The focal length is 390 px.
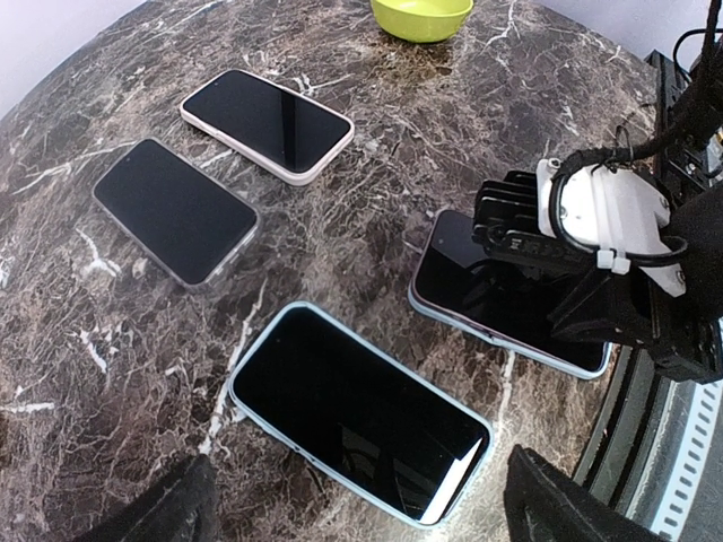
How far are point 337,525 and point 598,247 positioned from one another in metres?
0.20

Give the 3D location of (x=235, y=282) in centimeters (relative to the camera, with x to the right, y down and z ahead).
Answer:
(-7.8, 0.7, 25.1)

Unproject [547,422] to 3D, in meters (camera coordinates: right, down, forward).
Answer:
(0.126, 0.096, 0.215)

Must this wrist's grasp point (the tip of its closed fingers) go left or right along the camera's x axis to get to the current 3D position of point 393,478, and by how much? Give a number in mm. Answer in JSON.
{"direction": "right", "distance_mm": 21}

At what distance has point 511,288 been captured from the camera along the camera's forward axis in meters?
0.24

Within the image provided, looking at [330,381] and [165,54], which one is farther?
[165,54]

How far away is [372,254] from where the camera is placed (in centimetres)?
26.1

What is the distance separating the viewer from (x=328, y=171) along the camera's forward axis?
0.29 meters

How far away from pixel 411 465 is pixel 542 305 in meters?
0.13

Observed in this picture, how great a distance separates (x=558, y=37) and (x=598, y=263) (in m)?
0.43

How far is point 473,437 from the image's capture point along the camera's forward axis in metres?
0.20

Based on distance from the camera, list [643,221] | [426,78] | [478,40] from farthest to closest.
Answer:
1. [478,40]
2. [426,78]
3. [643,221]

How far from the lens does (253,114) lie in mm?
297

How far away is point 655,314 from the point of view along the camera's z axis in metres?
0.13

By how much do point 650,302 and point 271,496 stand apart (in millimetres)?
223

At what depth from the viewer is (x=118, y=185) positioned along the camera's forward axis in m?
0.27

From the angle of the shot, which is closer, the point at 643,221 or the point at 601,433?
the point at 643,221

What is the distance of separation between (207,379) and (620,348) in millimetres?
289

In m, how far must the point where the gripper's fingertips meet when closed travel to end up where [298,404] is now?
0.12

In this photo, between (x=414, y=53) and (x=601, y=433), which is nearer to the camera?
(x=601, y=433)

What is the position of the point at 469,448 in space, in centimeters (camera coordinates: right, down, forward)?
(6.7, 10.1, 20.1)

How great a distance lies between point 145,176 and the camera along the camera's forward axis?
10.74 inches

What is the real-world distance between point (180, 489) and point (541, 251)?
162 mm

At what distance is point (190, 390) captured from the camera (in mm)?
221

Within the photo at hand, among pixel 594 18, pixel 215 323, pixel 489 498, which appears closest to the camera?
pixel 489 498

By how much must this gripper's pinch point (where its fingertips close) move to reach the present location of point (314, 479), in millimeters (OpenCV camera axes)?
(-24, 65, 110)

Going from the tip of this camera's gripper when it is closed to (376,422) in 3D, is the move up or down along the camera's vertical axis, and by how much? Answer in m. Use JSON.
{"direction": "down", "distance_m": 0.030}
